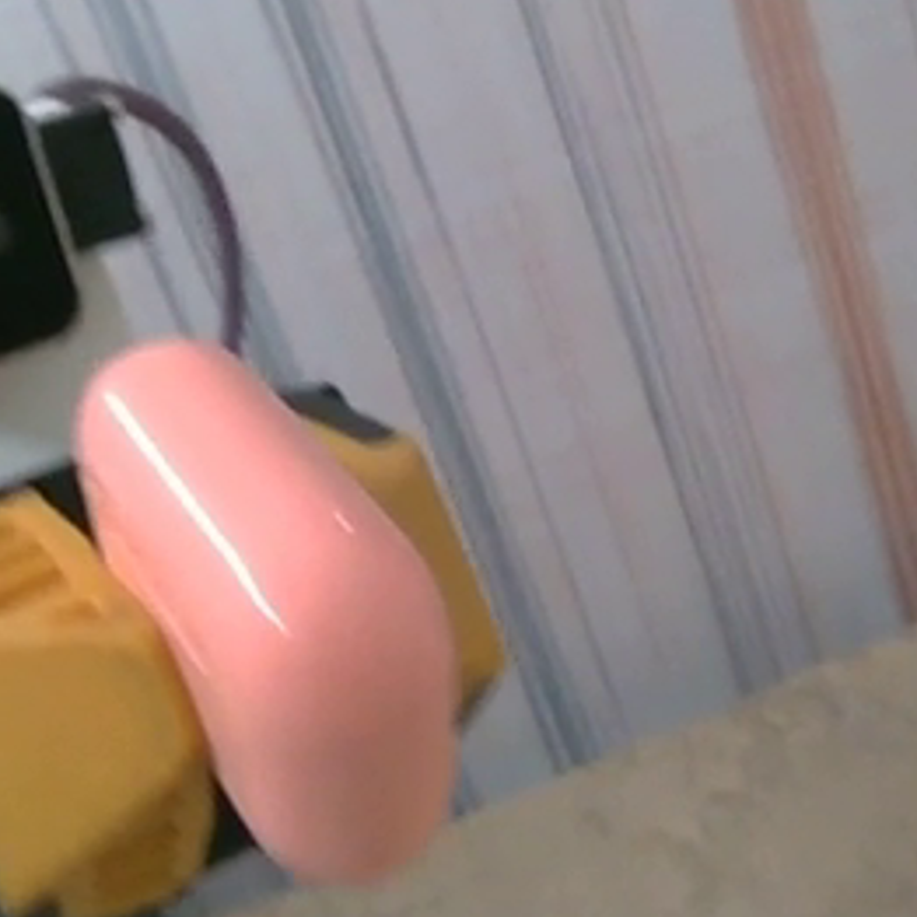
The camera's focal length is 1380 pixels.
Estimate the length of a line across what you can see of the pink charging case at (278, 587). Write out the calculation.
True span ≈ 6.0 cm
Opposite edges: (150, 344), (418, 852)
Apparent span = √((418 - 150)² + (852 - 344)²) = 574 px
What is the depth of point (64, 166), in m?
0.218
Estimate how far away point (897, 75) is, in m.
0.718
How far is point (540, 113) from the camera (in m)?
0.689
